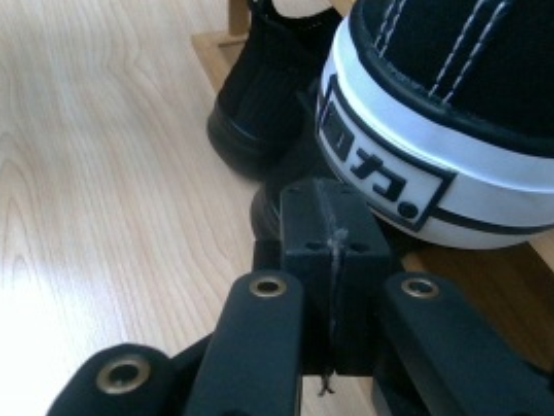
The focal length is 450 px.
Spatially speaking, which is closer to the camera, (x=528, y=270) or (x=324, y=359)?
(x=324, y=359)

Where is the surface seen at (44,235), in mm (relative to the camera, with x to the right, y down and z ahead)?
(-161, 19, 307)

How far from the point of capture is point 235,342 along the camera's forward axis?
6.3cm

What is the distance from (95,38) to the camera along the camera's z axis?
1.405 ft

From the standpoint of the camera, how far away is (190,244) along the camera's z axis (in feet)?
1.03

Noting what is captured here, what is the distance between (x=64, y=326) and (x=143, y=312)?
0.05 meters

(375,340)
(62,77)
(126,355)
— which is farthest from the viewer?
(62,77)

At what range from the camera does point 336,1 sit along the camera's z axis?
6.87 inches

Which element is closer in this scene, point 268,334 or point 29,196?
point 268,334

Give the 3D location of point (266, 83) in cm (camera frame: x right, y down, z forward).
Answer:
(-0.6, -7.9, 28.1)

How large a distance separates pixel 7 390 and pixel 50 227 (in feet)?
0.35

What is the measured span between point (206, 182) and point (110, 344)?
13.5 centimetres

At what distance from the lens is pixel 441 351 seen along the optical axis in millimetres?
61

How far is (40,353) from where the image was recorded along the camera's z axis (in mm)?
265

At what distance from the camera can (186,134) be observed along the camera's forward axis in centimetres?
37.0

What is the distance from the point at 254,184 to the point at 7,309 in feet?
0.61

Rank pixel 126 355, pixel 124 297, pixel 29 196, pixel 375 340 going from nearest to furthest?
pixel 126 355
pixel 375 340
pixel 124 297
pixel 29 196

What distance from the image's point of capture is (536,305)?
1.014 ft

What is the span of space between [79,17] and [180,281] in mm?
313

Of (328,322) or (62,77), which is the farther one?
(62,77)

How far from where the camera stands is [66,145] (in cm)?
35.3

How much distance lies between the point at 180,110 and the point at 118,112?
52 millimetres

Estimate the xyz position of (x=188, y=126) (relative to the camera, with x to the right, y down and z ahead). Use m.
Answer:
(-0.074, -0.069, 0.375)
